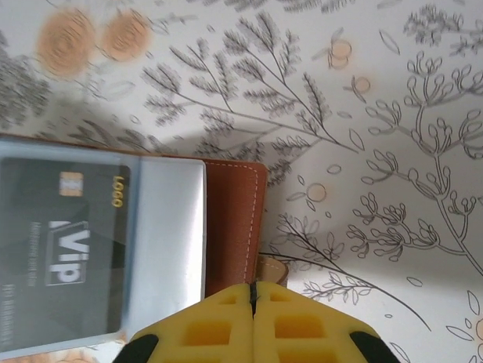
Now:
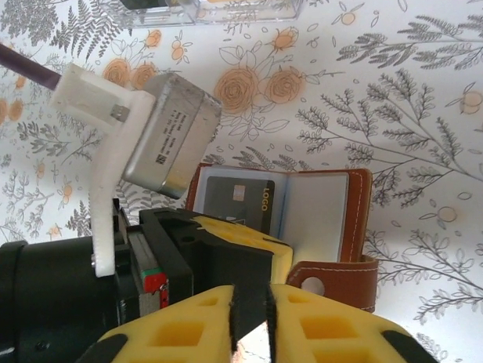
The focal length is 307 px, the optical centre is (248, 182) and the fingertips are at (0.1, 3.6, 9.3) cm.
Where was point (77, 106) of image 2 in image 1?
out of view
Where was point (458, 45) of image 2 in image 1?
out of view
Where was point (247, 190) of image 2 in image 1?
[87, 179]
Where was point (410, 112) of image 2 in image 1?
[274, 67]
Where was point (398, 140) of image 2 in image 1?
[262, 104]
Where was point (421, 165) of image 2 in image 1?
[287, 133]
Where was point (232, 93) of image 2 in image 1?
[60, 48]
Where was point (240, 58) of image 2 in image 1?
out of view
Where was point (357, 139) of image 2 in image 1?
[214, 105]
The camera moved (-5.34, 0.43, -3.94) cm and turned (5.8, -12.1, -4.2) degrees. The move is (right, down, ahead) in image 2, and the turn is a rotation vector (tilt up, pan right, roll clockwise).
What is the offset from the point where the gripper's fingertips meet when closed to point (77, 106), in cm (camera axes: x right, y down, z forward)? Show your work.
In image 1: out of view, so can't triangulate
Depth by eye ≈ 10.1 cm
Right of the camera = (x − centre x) × depth / focal length = (77 − 248) × 10.1 / 307 = -5.6 cm
Down from the camera = (y − centre y) × depth / focal length = (106 − 182) × 10.1 / 307 = -2.5 cm
From the fingertips = (right, down, depth) − fingertips = (-5.6, -2.5, 10.1) − (0.1, 3.6, 9.3) = (-5.7, -6.1, 0.8) cm
Between the fingers? no
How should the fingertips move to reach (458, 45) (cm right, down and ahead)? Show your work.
In image 1: out of view, so can't triangulate
Depth by eye ≈ 18.5 cm
Right of the camera ≈ 12.8 cm
Down from the camera ≈ -8.4 cm
From the fingertips = (right, down, depth) − fingertips = (12.8, -8.4, 18.5) − (0.1, 3.6, 9.3) = (12.7, -12.0, 9.2) cm
Between the fingers? no
